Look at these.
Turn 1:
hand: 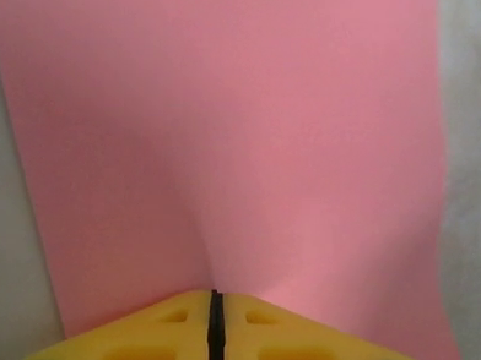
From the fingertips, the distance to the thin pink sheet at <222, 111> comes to 0.04 m.
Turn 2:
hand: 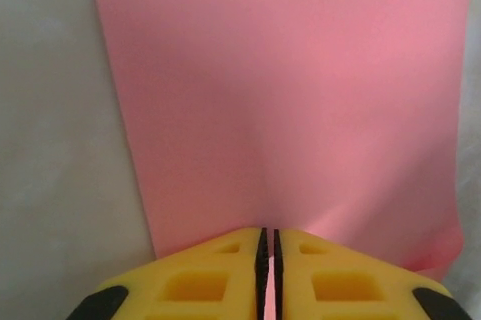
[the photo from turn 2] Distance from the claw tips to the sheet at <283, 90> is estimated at 0.04 m.
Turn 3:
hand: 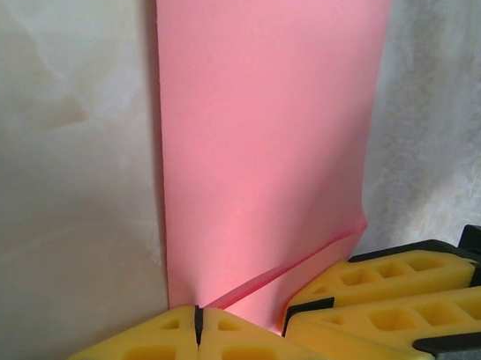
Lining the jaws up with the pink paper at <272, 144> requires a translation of 0.02 m to the right and 0.04 m up.
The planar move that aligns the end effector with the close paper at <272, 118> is 0.02 m to the right and 0.05 m up.
